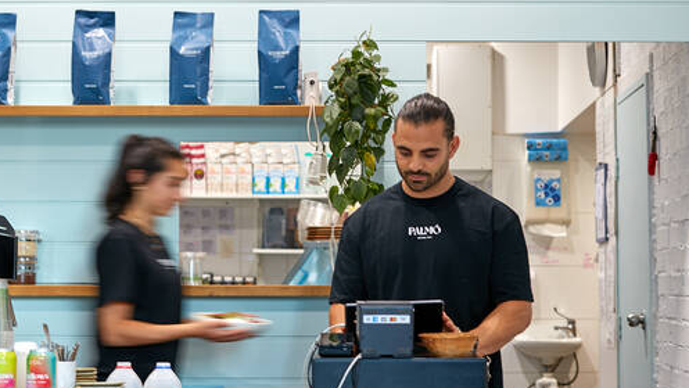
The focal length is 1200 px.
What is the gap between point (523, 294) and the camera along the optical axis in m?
3.38

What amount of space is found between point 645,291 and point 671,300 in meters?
0.36

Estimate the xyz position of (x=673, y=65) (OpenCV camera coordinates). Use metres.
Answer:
(1.34, -0.52, 4.87)

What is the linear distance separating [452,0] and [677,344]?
164 centimetres

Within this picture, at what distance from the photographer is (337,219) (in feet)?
14.2

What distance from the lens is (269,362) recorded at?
4.45 m

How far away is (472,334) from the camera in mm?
2658

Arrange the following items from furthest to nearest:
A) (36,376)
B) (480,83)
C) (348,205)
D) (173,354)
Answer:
(480,83), (348,205), (173,354), (36,376)

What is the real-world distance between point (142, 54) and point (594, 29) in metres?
1.72

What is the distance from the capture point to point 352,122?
4190mm

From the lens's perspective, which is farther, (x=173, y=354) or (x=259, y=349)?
(x=259, y=349)

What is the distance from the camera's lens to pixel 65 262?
178 inches

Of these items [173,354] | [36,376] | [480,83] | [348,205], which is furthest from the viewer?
[480,83]

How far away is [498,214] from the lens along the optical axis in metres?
3.44

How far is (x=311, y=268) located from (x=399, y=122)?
1113 mm

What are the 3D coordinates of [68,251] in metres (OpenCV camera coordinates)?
(-1.03, 0.22, 4.53)

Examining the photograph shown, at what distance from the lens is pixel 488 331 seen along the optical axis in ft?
10.8

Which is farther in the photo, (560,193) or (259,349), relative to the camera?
(560,193)

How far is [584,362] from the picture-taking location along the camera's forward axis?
756cm

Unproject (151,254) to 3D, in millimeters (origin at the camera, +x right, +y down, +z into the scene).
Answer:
(-510, 159, 3194)

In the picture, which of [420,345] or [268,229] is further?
[268,229]

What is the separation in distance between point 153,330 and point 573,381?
490 centimetres

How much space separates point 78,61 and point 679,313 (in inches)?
98.6
